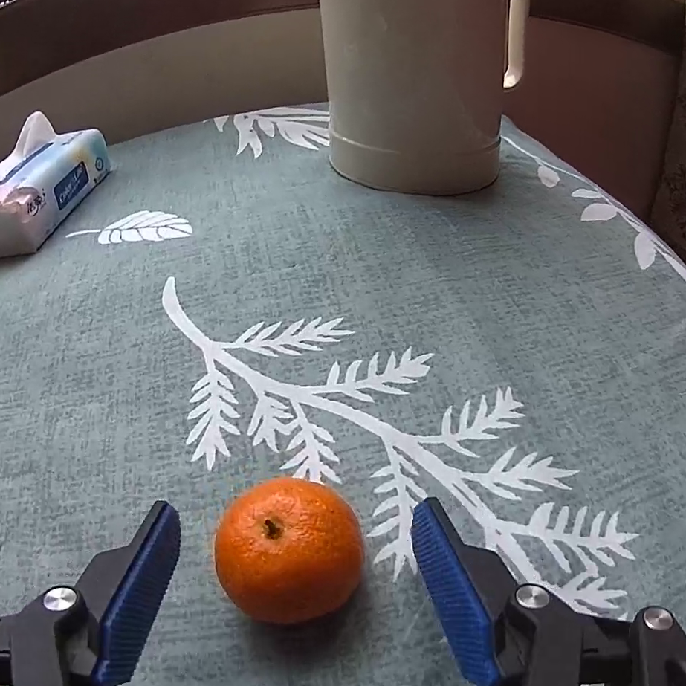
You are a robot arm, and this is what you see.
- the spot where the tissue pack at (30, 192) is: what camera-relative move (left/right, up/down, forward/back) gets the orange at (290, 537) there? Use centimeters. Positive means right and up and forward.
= (-18.7, 17.5, 15.8)
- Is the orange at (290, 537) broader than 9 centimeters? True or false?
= False
